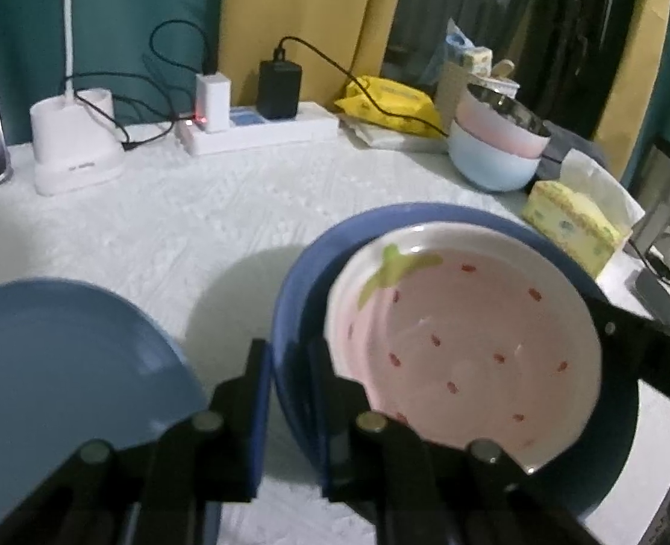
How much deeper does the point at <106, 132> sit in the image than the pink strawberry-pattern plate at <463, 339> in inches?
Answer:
approx. 4.9 in
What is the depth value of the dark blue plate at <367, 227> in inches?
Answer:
approx. 6.9 in
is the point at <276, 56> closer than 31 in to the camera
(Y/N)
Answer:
Y
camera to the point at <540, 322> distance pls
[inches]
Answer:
approx. 6.4 in
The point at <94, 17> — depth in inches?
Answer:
approx. 10.0 in
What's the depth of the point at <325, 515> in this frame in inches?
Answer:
approx. 5.9 in
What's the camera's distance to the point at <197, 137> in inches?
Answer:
approx. 13.7 in
